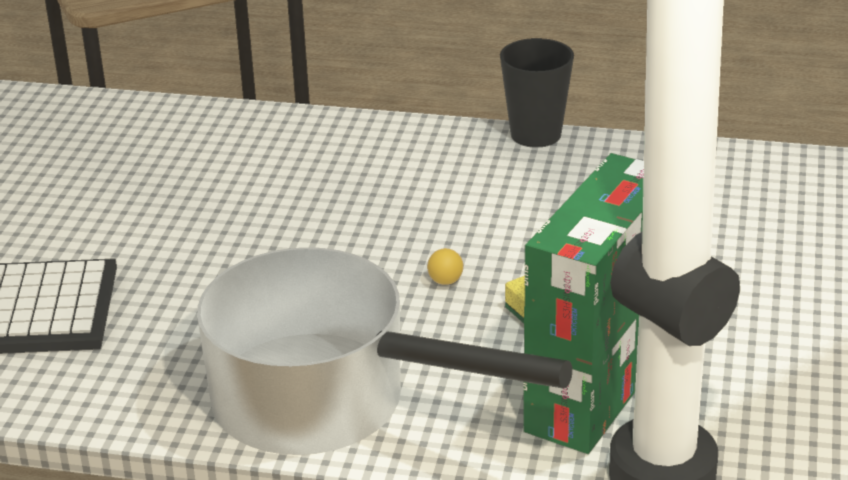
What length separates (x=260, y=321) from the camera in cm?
152.4

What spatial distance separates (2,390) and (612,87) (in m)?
2.333

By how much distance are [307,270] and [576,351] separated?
280mm

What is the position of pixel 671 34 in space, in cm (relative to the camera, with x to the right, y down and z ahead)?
(16.4, -13.6, 112.7)

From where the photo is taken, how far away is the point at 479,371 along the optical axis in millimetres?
1342

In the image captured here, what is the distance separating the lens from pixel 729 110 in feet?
11.657

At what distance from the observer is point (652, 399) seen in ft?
4.293

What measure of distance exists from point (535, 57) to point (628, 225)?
520 millimetres

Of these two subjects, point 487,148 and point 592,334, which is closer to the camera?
point 592,334

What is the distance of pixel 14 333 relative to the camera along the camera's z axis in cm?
153.8

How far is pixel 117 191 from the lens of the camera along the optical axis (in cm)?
176.8

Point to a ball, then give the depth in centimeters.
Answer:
[445,266], 159.0 centimeters

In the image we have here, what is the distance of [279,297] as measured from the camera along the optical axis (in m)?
1.521

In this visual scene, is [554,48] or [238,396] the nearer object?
[238,396]

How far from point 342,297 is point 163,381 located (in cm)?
17.4

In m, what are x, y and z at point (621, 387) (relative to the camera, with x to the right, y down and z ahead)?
(0.166, 0.124, 1.433)

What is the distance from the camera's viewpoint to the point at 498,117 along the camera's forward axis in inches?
139.92

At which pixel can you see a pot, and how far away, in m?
(320, 325), 1.541 m

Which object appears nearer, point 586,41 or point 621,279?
point 621,279
